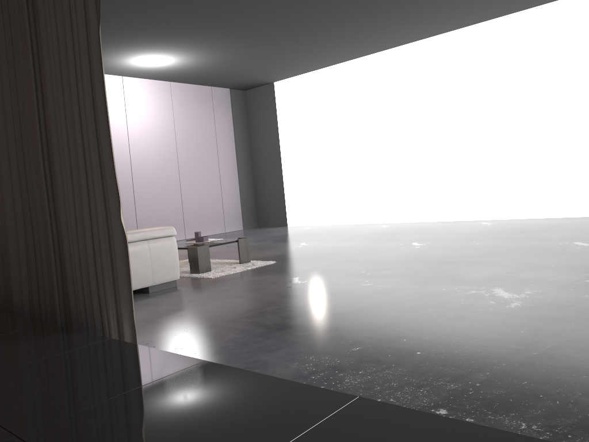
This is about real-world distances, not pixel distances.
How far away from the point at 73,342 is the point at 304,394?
1.01m

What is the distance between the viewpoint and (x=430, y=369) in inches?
78.6

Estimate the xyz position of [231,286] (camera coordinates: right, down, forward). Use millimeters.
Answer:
(-521, 754, 4218)

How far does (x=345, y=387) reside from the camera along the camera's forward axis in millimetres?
1906

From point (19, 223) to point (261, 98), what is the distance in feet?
28.0

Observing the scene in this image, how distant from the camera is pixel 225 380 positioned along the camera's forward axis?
126cm

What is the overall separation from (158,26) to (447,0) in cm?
375

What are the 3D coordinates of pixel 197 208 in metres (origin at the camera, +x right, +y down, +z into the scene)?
(-1.89, 0.25, 9.94)

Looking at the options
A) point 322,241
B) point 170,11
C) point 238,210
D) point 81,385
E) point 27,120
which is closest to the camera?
point 81,385

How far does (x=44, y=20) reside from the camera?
2270 millimetres

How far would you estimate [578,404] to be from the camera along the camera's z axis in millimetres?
1592

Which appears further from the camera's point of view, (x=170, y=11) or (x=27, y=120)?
(x=170, y=11)

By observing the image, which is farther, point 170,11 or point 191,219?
point 191,219

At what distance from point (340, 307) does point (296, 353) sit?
86 cm

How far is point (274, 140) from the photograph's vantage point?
10695 mm

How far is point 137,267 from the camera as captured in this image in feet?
13.7

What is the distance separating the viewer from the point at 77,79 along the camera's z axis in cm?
210

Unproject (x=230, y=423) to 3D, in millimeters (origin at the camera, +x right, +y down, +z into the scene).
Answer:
(-127, 455, 1020)

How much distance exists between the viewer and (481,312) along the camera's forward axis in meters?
2.74

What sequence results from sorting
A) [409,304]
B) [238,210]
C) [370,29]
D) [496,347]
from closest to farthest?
[496,347] < [409,304] < [370,29] < [238,210]

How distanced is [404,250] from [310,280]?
1601mm

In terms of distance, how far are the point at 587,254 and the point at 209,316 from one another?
310 cm

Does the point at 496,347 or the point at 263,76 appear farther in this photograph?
the point at 263,76
